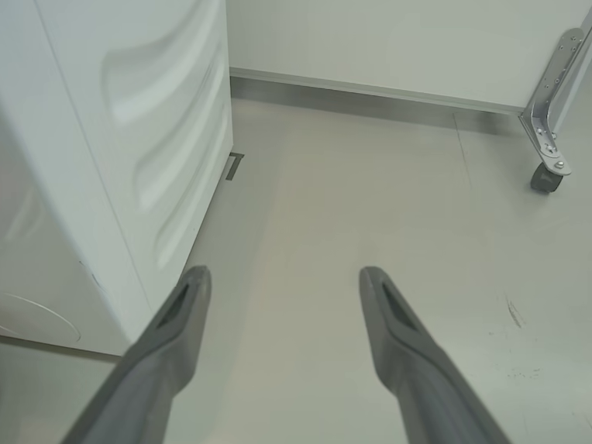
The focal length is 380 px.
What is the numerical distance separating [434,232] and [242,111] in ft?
1.666

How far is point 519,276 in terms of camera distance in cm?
59.1

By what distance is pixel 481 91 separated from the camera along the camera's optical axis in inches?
31.93

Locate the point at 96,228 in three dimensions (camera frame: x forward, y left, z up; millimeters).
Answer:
(292, 160, -4)

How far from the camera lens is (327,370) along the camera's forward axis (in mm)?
451

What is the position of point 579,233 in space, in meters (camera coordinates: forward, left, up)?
(0.673, -0.481, -0.020)

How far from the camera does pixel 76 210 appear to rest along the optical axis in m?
0.264

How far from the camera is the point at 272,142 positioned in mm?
810

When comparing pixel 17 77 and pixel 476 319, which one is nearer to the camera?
pixel 17 77

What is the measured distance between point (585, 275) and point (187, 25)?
66.8cm

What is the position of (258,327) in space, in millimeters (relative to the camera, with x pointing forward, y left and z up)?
(487, 51, -138)

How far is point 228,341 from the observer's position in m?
0.467

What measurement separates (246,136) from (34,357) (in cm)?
56.9

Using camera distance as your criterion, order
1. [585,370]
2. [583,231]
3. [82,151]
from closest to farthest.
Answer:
1. [82,151]
2. [585,370]
3. [583,231]

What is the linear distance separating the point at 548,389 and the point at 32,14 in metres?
0.609

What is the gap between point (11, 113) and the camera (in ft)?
0.659

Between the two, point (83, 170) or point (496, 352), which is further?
point (496, 352)

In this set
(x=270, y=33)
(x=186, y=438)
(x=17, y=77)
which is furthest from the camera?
(x=270, y=33)

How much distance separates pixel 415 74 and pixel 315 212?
1.197 ft

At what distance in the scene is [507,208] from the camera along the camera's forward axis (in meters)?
0.709

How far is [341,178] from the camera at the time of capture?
2.422 ft

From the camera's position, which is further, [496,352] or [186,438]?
[496,352]

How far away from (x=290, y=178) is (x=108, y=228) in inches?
17.72
